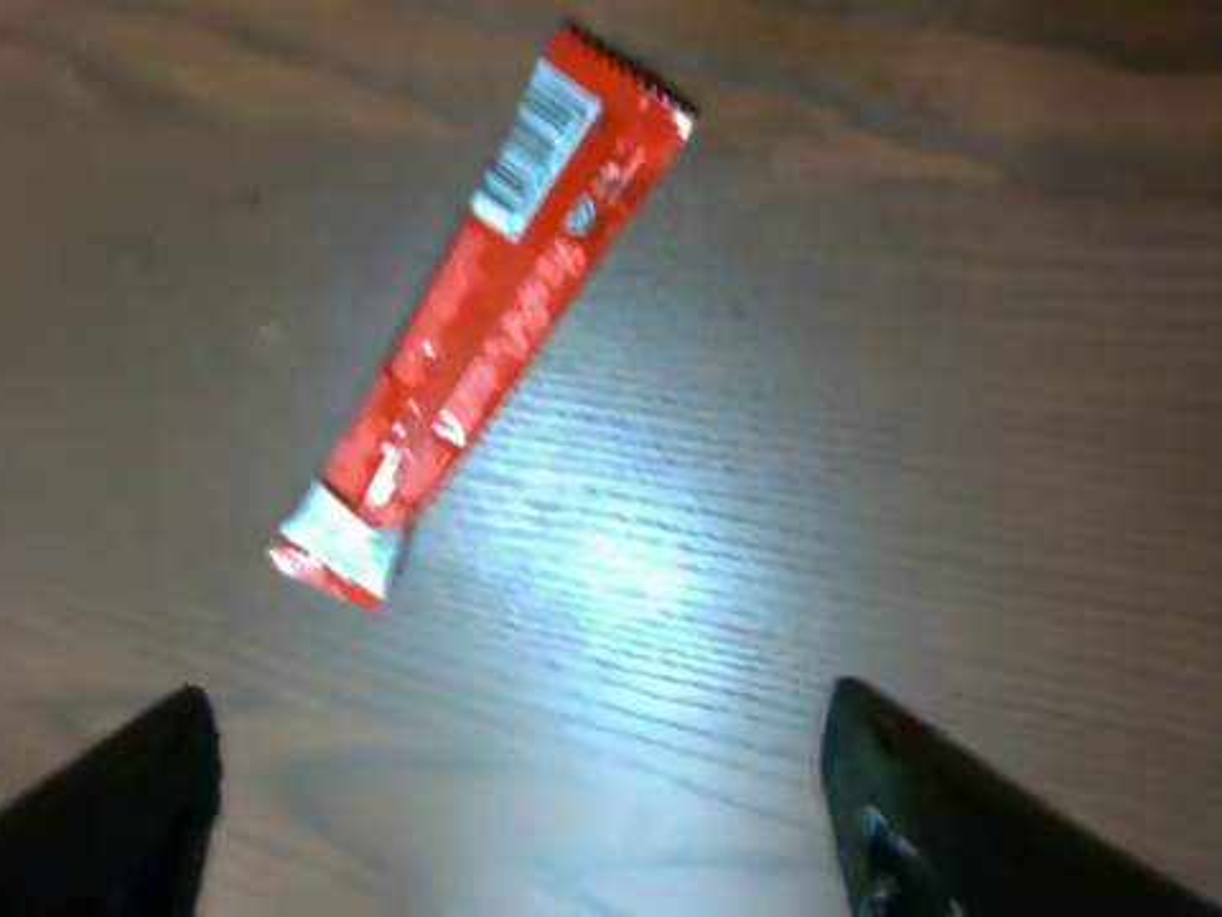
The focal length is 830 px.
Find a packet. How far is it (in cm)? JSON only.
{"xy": [474, 345], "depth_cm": 19.1}
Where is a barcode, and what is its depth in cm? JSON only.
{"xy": [535, 120], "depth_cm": 17.1}
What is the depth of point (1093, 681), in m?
0.191
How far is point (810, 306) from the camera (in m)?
0.176
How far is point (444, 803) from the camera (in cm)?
27.1
